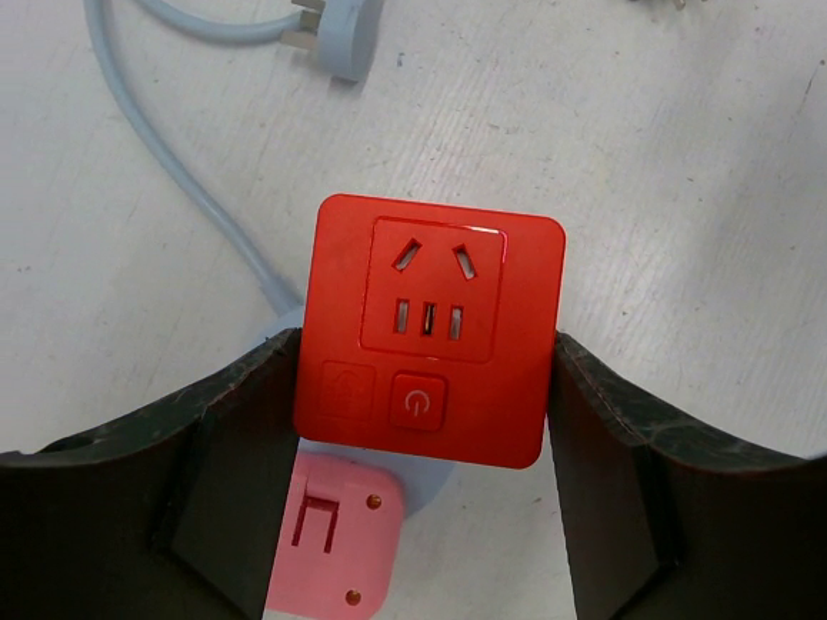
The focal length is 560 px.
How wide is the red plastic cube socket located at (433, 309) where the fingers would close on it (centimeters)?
5.7 centimeters.
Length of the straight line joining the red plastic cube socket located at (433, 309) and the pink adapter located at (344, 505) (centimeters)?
12.2 centimeters.
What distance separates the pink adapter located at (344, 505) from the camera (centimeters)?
21.6 centimeters.
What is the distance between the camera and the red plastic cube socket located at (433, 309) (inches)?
5.1 inches.
